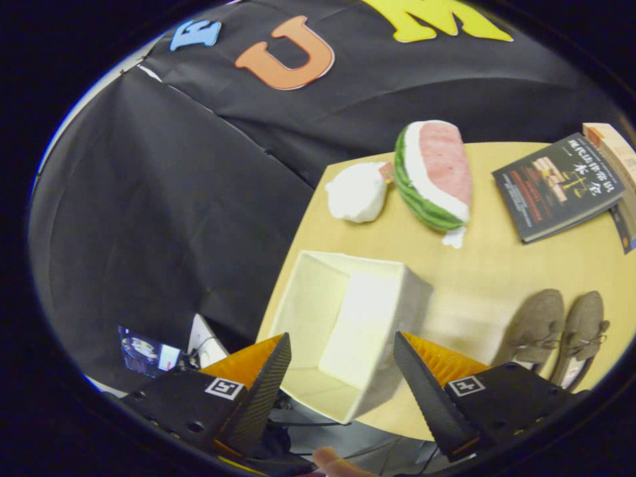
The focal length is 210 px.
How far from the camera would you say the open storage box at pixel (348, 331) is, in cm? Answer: approx. 38.9 cm
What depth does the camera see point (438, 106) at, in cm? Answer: approx. 40.6 cm
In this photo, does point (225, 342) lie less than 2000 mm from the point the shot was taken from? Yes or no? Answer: yes
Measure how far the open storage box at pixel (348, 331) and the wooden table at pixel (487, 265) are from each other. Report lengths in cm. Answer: approx. 30.4 cm
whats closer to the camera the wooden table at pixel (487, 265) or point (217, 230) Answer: the wooden table at pixel (487, 265)
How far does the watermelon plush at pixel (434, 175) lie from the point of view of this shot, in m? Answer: approx. 0.301 m
